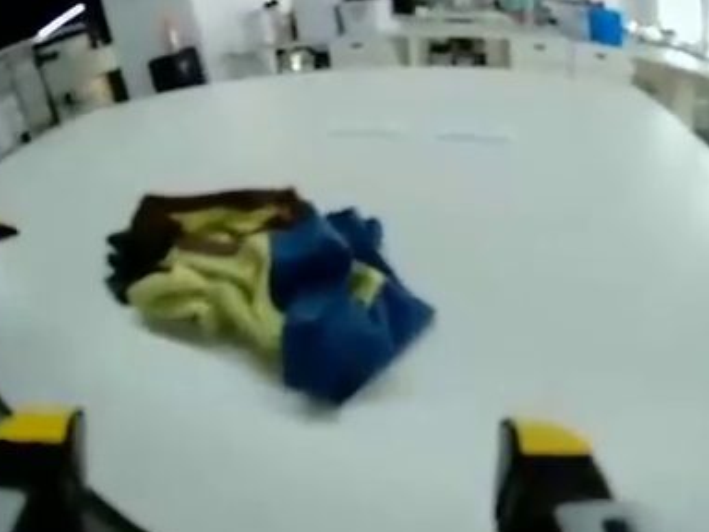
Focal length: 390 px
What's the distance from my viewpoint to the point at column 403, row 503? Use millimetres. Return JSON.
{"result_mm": 170}
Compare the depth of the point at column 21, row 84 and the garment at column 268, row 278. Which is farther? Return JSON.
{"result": "point at column 21, row 84"}
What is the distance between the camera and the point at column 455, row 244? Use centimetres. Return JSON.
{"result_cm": 33.9}
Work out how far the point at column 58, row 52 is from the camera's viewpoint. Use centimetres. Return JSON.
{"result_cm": 395.5}
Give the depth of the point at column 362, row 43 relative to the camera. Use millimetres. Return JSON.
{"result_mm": 2214}
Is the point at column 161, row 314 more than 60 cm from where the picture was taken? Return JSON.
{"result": false}
